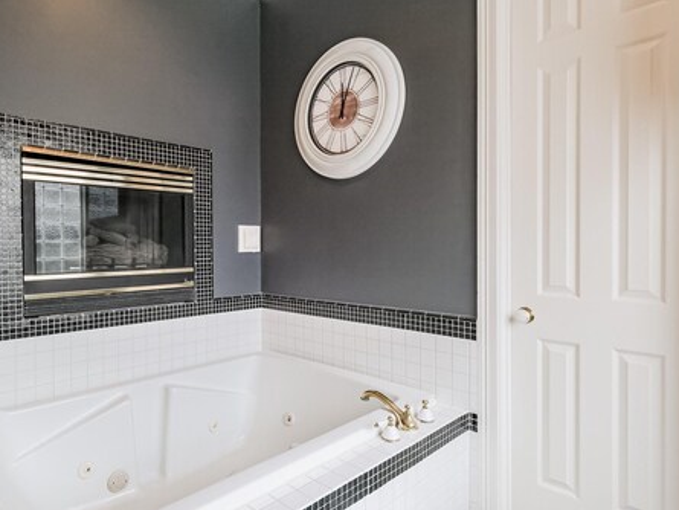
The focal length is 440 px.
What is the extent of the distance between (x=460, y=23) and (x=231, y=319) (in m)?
1.84

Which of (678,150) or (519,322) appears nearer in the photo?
(678,150)

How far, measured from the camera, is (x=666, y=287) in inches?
60.3

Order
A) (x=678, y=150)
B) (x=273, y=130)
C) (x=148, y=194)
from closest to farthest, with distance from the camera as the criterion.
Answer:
(x=678, y=150) < (x=148, y=194) < (x=273, y=130)

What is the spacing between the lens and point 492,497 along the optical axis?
1.83 meters

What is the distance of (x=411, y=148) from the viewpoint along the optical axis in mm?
2010

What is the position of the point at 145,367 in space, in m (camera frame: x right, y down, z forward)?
(-0.96, 0.55, 2.04)

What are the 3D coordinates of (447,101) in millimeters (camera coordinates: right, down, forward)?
(438, -644, 1907)

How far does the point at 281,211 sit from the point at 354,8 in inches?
43.6

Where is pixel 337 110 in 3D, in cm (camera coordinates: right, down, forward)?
(-2, -73, 222)

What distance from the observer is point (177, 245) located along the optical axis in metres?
2.24

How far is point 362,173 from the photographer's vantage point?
2169mm

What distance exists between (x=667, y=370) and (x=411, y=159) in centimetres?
116

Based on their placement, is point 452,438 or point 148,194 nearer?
point 452,438

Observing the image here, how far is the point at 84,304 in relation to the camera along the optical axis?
185 cm

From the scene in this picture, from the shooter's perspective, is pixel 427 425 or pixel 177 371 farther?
pixel 177 371

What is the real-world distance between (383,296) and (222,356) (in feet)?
3.24

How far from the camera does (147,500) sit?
1744 mm

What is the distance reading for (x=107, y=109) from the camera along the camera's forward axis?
1.91 metres

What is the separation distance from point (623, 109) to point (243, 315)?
1.97 m

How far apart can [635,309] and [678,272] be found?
0.16m

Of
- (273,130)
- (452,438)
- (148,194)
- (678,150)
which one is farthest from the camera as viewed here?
(273,130)

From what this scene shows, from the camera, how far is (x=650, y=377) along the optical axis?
157cm
